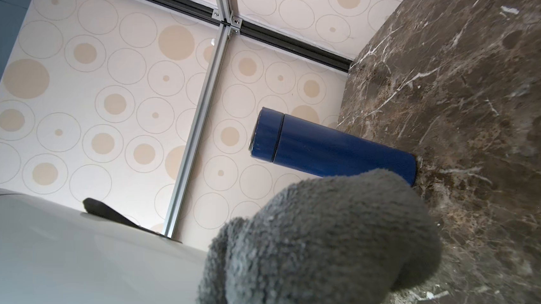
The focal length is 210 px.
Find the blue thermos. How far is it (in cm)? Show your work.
Location: (335, 151)
Edge pixels: (253, 130), (415, 180)
Size in pixels = sqrt((415 - 253)^2 + (180 - 130)^2) = 170 px
Real size ≈ 22.0 cm
Distance = focal length * real size / size in pixels = 210 * 22.0 / 170 = 27.2 cm
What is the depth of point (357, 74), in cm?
60.0
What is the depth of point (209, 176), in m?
0.664
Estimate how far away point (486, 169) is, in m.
0.200
